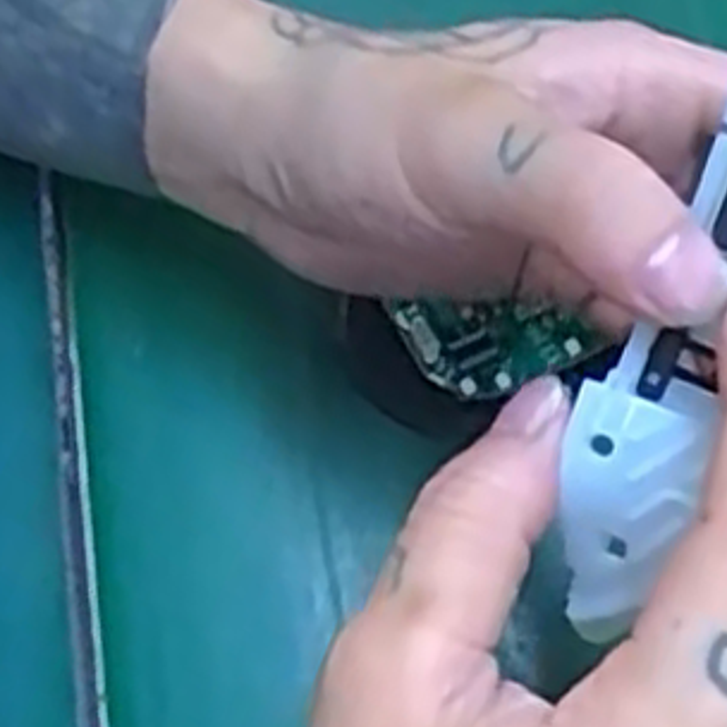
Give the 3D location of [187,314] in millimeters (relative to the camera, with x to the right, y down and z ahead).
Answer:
(-42, -12, 378)

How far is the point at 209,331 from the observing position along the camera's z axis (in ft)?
1.236

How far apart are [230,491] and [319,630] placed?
0.130 feet

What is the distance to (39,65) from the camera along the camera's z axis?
1.087 ft

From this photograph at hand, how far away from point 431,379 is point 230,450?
0.050 m

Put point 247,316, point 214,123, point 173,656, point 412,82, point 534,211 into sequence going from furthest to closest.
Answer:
1. point 247,316
2. point 173,656
3. point 214,123
4. point 412,82
5. point 534,211

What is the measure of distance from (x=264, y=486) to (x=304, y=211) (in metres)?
0.080

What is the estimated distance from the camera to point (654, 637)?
0.702ft

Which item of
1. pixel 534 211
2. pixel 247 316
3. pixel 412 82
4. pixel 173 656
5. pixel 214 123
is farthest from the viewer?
pixel 247 316

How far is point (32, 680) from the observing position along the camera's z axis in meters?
0.341

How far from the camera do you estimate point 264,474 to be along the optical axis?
361mm

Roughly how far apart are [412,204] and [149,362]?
0.390 ft

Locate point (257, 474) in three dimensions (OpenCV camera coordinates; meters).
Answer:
(-0.024, 0.026, 0.361)

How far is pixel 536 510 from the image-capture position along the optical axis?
0.825 ft

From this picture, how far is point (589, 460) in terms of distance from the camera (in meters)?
0.262

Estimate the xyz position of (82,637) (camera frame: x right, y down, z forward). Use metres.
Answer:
(-0.061, 0.060, 0.345)

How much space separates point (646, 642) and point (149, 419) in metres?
0.181

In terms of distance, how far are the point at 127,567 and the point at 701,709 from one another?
0.573ft

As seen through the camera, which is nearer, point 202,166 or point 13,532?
point 202,166

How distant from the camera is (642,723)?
21.1cm

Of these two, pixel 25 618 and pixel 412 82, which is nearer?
pixel 412 82

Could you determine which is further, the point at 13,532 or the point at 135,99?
the point at 13,532

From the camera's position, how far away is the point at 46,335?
0.377 metres
